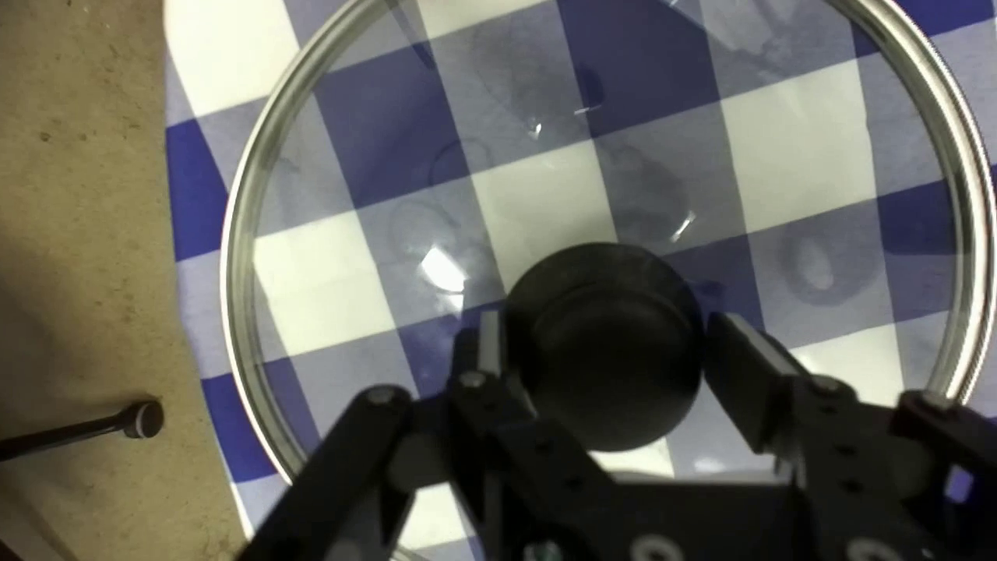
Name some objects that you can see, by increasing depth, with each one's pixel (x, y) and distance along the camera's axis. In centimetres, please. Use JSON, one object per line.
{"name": "blue checkered tablecloth", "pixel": [768, 150], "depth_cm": 18.1}
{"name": "black metal leg", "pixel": [139, 420], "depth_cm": 106.2}

